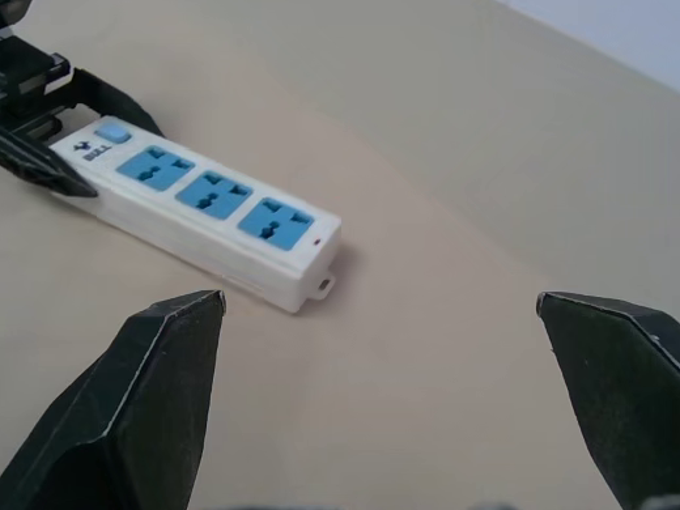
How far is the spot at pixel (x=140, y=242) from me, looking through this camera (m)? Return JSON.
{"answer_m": 0.318}
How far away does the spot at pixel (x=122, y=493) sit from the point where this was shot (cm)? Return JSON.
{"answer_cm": 6.0}
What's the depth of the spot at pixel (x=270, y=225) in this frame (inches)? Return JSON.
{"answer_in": 11.6}
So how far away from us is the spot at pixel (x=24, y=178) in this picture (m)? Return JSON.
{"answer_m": 0.297}
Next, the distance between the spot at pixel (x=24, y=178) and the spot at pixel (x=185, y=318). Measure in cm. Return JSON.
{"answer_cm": 27.3}
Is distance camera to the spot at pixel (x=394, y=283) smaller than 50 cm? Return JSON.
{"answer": true}
